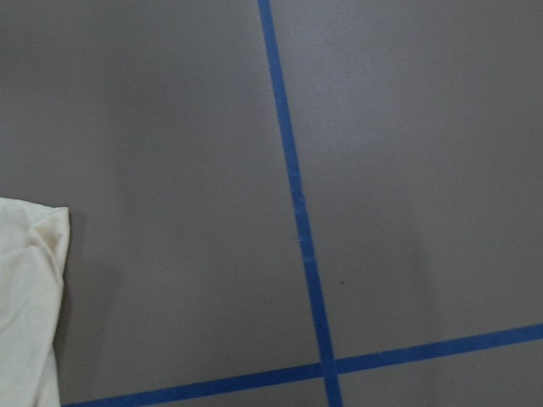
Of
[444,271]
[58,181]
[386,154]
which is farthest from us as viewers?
[58,181]

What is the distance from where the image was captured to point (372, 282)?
11.40 inches

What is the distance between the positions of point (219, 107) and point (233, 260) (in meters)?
0.129

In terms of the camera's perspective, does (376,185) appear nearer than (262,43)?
Yes

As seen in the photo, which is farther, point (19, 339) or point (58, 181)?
point (58, 181)

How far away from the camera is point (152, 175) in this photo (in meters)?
0.325

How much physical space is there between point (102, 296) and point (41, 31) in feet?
0.835

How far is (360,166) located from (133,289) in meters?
0.202

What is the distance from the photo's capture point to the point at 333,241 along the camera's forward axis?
0.298 meters

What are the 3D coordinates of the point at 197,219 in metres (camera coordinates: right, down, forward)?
(-0.060, 0.014, 0.313)

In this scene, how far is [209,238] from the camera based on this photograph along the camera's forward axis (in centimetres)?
30.9

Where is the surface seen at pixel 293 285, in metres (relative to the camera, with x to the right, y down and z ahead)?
(0.016, 0.063, 0.295)

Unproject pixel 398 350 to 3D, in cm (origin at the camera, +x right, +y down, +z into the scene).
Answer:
(8.9, 10.5, 27.8)

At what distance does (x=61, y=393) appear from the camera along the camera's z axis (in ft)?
0.971

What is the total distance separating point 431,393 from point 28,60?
1.429 feet

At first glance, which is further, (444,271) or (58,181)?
(58,181)

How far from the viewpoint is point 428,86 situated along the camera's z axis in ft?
1.032

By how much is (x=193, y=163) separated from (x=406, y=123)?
0.175 meters

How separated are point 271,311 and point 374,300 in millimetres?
77

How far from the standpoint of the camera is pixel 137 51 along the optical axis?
35.0 centimetres

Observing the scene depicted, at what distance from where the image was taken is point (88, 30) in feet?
1.182

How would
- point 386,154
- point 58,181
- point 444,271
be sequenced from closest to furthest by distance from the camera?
point 444,271 → point 386,154 → point 58,181

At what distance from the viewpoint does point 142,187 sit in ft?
1.062
